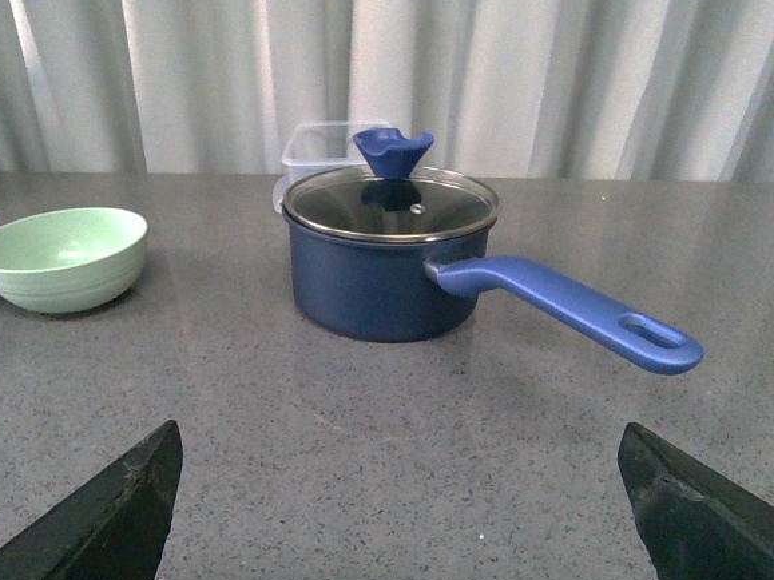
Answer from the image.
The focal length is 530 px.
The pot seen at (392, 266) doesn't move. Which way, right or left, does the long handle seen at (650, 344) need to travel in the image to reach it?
left
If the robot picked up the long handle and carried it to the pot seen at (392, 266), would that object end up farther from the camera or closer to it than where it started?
farther
